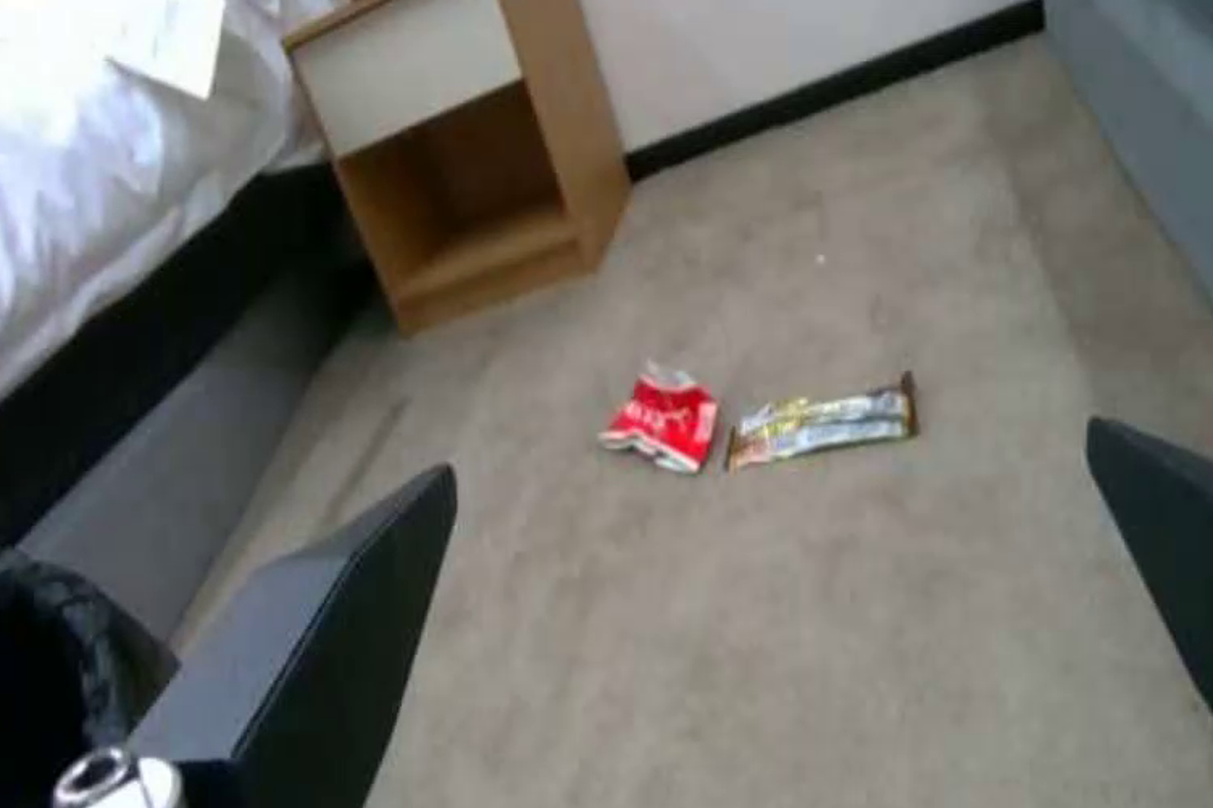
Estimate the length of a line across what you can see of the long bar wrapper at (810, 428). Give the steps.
Actual size ≈ 20.2 cm
Endpoints: (728, 448), (915, 403)
Size in pixels = sqrt((915 - 728)^2 + (448 - 403)^2) = 192 px
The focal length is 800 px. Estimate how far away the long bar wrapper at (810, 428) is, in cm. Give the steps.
Depth = focal length * actual size / size in pixels = 800 * 20.2 / 192 = 84.2 cm
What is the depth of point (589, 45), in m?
1.529
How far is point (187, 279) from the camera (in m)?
1.156
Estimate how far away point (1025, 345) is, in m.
0.831
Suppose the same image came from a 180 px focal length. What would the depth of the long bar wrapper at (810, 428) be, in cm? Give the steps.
Depth = focal length * actual size / size in pixels = 180 * 20.2 / 192 = 18.9 cm
